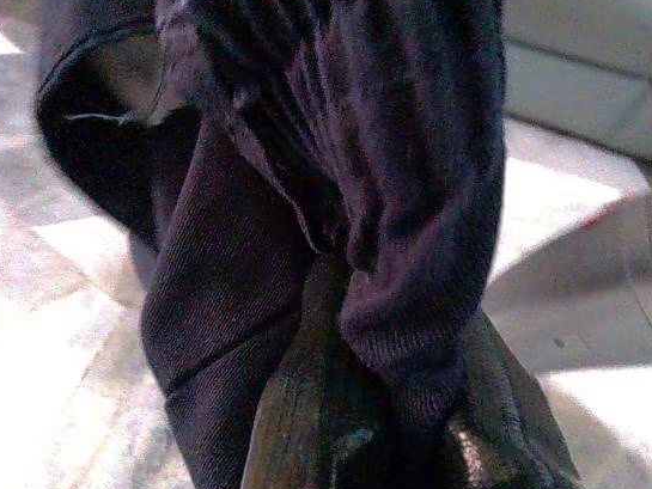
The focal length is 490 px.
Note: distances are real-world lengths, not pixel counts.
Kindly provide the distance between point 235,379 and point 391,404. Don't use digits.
forty-six millimetres
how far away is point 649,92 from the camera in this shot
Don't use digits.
nine hundred ninety-two millimetres
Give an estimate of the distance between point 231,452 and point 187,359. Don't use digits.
twenty-three millimetres
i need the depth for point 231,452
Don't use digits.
ninety-two millimetres
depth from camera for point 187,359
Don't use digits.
one hundred five millimetres
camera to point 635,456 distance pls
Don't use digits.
seven hundred sixteen millimetres
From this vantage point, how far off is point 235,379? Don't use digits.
ninety-seven millimetres
